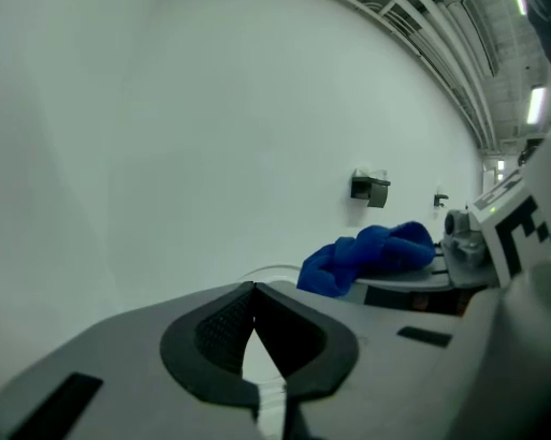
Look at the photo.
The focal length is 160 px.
Operator: Which sits closer to the camera, point x=118, y=298 or point x=248, y=292, in this frame?
A. point x=118, y=298
B. point x=248, y=292
Robot: B
Operator: Could you estimate how far point x=154, y=170 is from the camera?
A. 44.9 cm
B. 27.1 cm
Robot: A
Operator: Work out how far point x=285, y=309 is from the camera's viewpoint.
A. 16.8 cm
B. 8.1 cm
Robot: B
Operator: point x=110, y=223 or point x=338, y=279 nearer to camera
A. point x=338, y=279
B. point x=110, y=223
Robot: A
Operator: Between point x=285, y=309 and point x=255, y=265, how far is it?
A. 59.4 cm
B. 38.8 cm
C. 25.3 cm
D. 91.1 cm
Robot: A
Operator: how far away is point x=118, y=298 from point x=110, y=223
A. 32.8 cm
B. 16.1 cm
C. 3.9 cm
D. 7.9 cm
Robot: A
Operator: At what distance from the camera does point x=255, y=265 appear?
A. 30.0 cm
B. 65.2 cm
C. 141.8 cm
Robot: B
